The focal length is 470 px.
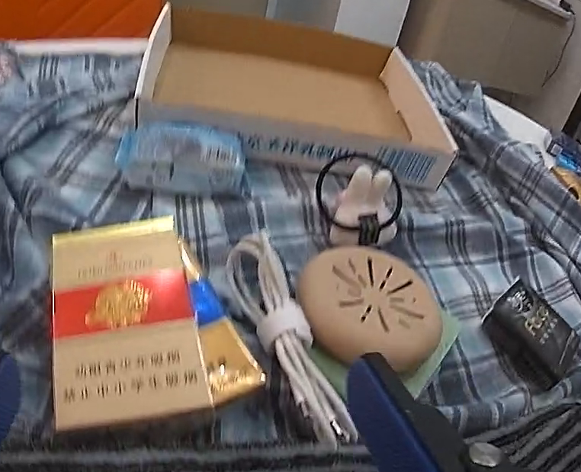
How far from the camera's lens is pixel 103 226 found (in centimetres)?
25.2

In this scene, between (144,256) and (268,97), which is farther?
(268,97)

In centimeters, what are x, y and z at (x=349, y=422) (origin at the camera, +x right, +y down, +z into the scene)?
(2.6, 7.2, 17.4)

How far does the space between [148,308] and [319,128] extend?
19.0 cm

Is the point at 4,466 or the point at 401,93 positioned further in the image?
the point at 401,93

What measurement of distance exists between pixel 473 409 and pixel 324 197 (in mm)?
174

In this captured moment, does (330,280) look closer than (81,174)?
Yes

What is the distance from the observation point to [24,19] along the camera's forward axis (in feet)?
1.779

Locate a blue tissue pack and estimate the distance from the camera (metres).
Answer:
(183, 158), 0.272 metres

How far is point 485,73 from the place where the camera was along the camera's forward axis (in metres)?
1.577

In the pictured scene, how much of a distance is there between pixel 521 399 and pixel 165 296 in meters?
0.198

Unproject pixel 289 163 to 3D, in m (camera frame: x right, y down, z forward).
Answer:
(0.000, -0.051, 0.332)

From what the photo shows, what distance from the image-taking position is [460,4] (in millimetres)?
1305

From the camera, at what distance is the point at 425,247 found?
31.3 centimetres

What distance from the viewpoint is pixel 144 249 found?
184 mm

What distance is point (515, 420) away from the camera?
21.2cm

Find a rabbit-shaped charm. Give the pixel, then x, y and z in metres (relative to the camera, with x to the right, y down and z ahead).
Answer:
[364,207], at (0.046, -0.017, 0.283)

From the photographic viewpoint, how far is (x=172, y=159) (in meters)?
0.270

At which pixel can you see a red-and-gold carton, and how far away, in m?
(120, 322), 0.161 m

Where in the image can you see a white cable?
[281, 329]

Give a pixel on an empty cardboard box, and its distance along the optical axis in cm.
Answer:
(273, 94), 39.9 cm

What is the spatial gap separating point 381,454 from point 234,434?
0.110 metres
